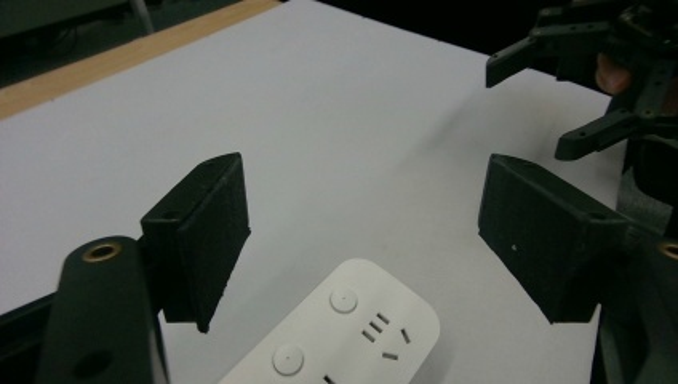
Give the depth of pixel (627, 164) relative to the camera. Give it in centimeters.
33 cm
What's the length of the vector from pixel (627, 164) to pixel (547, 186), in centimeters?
34 cm
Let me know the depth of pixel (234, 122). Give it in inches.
14 in
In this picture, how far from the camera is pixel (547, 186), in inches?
3 in
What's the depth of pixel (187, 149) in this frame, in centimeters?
32 cm
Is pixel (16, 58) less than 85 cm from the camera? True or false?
false
